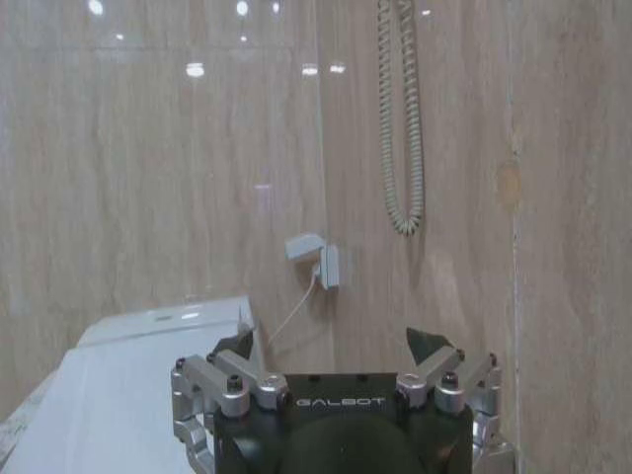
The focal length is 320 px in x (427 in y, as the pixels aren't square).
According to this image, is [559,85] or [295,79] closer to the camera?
[559,85]

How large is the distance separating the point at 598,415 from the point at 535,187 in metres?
0.13

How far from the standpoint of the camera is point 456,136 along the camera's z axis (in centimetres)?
36.0

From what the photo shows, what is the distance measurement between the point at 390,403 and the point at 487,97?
0.28m

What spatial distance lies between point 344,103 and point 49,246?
0.91 m

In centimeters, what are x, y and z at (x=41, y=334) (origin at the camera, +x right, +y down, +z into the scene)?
(-81.4, 20.1, 91.9)

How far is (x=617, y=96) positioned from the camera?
19.8 cm

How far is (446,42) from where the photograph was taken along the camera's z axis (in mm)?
369

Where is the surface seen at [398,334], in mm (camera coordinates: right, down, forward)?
(134, 117, 540)

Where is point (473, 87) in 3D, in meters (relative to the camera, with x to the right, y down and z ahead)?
(0.160, -0.121, 0.327)

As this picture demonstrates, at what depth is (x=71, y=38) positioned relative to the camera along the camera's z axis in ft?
3.10

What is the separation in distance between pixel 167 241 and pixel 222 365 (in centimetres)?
93.9

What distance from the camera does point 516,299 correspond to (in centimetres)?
28.0

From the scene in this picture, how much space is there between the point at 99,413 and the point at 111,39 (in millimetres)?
824

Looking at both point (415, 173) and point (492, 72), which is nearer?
point (492, 72)

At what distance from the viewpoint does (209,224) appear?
3.284 ft

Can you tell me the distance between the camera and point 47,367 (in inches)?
35.98

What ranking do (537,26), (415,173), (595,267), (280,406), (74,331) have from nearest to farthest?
1. (280,406)
2. (595,267)
3. (537,26)
4. (415,173)
5. (74,331)

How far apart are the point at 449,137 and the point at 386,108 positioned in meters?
0.11

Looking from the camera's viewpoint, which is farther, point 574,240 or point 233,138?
point 233,138

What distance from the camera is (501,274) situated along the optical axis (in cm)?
29.9

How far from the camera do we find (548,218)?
0.810 feet

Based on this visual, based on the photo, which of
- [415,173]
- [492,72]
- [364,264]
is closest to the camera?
[492,72]
